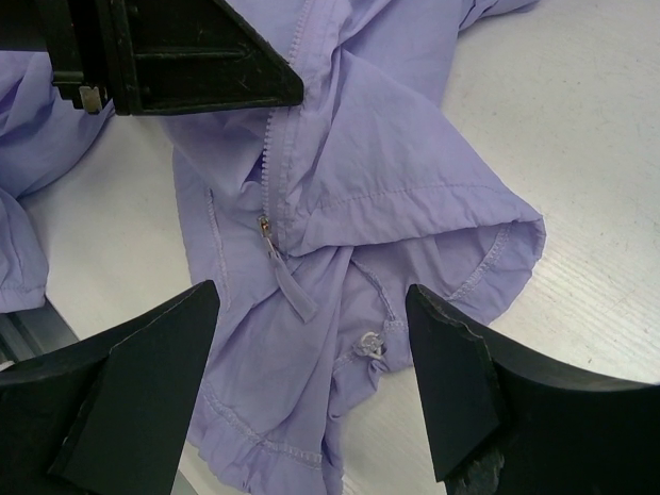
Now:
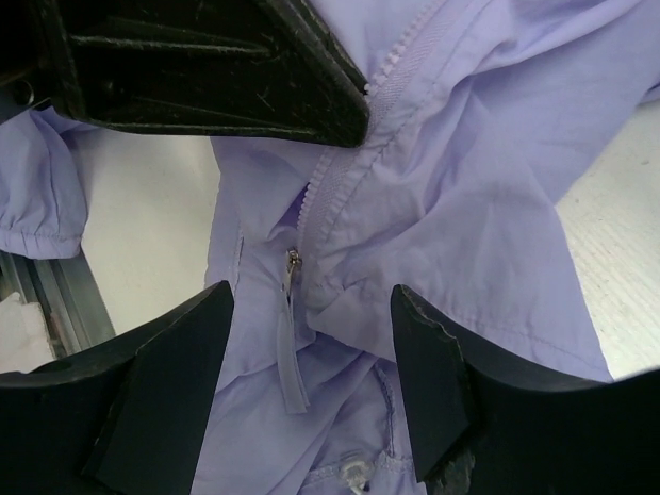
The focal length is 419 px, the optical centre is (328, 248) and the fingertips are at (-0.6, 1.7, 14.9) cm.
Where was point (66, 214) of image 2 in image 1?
[28, 267]
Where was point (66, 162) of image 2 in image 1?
[24, 222]
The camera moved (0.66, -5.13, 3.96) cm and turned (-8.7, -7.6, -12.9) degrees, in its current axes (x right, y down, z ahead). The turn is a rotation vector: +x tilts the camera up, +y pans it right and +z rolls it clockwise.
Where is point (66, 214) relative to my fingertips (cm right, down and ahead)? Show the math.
In image 1: (28, 267)
Lens distortion: small
With the camera's turn undone = (28, 267) rotated by (8.7, 7.6, 12.9) degrees = (111, 147)
Parallax in y = 147 - 214 = -67 px
Pixels from centre = 147 - 248 = -101 px
Depth = (focal length * move down - pixels from centre * move ahead) / parallax = (419 * (-5.13) - (-101) * 3.96) / (-67) = (-2149.47 - (-399.96)) / (-67) = -1749.51 / (-67) = 26.1 cm
Right of the camera ≈ -16.5 cm
Down from the camera ≈ -2.1 cm
Offset = (right, down, depth) - fingertips = (-16.5, -2.1, 26.1) - (-0.6, 1.7, 14.9) = (-15.9, -3.8, 11.2) cm
Is that point where the fingertips would close? no
